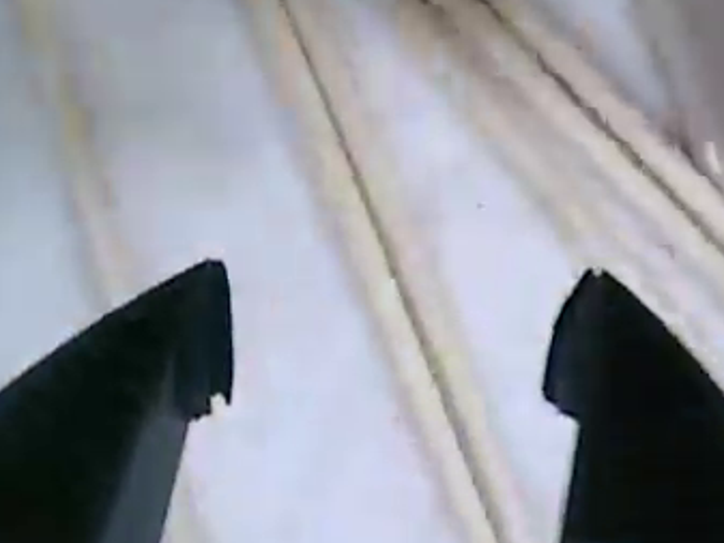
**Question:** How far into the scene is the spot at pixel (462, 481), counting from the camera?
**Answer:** 197 mm

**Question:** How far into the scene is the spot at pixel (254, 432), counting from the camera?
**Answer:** 186 mm

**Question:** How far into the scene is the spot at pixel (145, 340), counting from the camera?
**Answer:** 118 mm

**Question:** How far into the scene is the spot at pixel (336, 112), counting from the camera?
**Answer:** 174 mm

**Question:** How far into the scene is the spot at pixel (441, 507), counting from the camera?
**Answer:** 197 mm

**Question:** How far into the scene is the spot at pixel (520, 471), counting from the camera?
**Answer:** 196 mm

